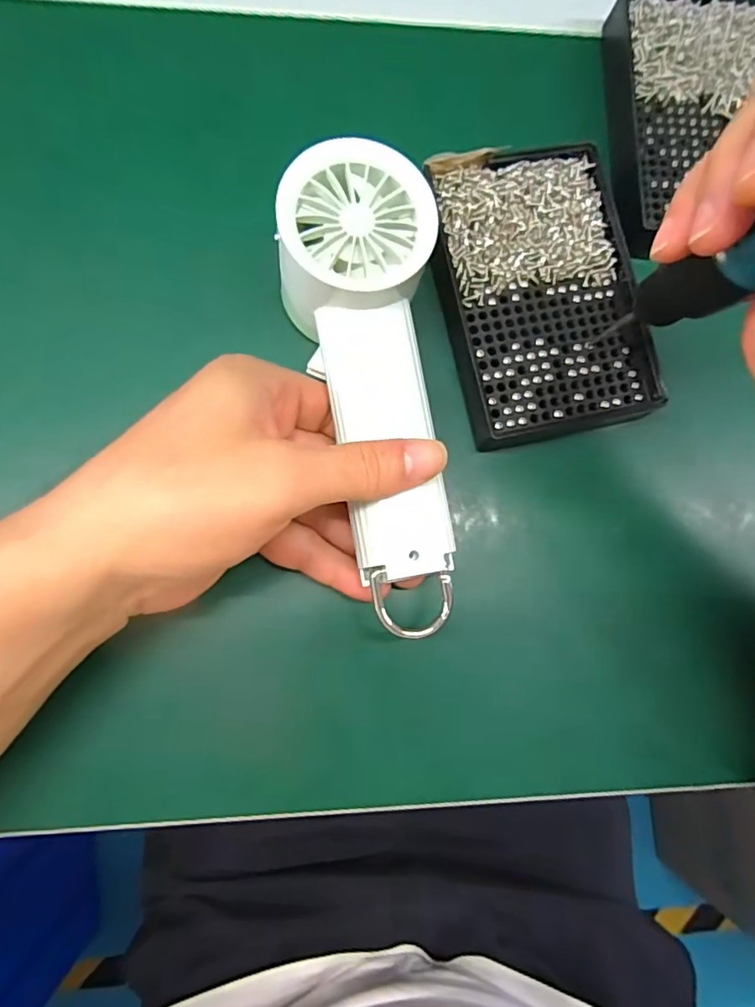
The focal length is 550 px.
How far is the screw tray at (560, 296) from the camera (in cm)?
26.7
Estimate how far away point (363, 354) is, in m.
0.21
